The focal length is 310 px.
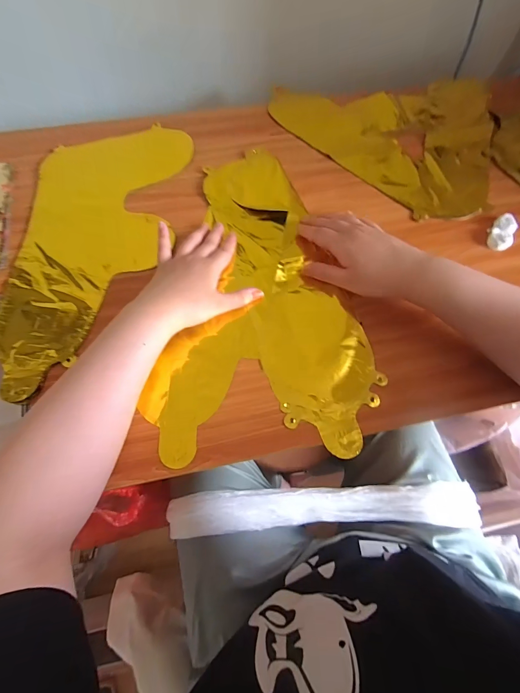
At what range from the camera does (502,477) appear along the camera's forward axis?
855mm

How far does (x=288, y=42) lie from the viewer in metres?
0.635

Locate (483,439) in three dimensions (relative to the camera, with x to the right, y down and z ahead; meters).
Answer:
(0.584, 0.244, 0.809)

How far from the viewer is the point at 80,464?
26.5 centimetres

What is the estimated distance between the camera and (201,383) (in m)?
0.352

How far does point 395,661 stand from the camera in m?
0.285

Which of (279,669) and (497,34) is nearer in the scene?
(279,669)

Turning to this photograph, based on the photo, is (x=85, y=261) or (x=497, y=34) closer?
(x=85, y=261)

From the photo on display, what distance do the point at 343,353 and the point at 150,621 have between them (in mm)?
516

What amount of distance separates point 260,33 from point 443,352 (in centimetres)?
73.6

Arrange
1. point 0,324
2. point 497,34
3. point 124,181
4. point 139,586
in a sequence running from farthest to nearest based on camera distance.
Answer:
point 497,34 > point 139,586 > point 124,181 > point 0,324

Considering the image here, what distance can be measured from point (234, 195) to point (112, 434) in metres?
0.350

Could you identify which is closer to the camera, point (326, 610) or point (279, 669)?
point (279, 669)

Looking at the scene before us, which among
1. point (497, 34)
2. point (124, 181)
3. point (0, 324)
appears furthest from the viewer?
point (497, 34)

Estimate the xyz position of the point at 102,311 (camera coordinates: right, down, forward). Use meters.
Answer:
(-0.188, -0.041, 0.369)

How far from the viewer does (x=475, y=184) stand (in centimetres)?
45.6

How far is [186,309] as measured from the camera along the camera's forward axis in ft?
1.097

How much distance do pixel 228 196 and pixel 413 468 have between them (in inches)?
20.58

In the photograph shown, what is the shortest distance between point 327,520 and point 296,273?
0.389 meters

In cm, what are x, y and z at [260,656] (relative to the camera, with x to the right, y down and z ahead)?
(0.0, 26.4, 26.3)

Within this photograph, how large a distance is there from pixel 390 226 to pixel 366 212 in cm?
4.0

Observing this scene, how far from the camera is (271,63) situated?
2.148ft

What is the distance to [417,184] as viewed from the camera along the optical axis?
45.5 cm
